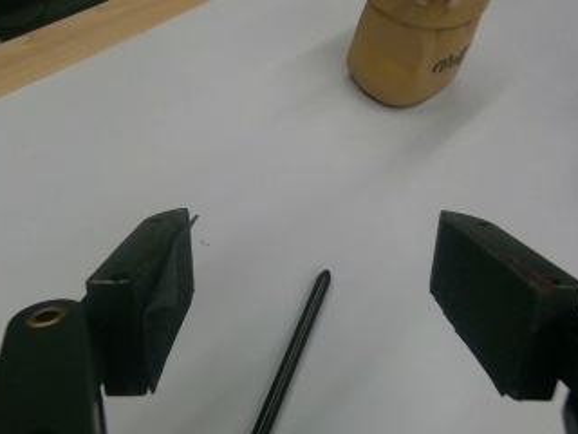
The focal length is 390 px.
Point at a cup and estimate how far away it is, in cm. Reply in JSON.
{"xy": [410, 55], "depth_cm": 24.6}
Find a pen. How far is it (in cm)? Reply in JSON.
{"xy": [295, 353], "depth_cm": 18.6}
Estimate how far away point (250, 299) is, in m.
0.205
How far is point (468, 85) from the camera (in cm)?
29.7
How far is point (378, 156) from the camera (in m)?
0.259
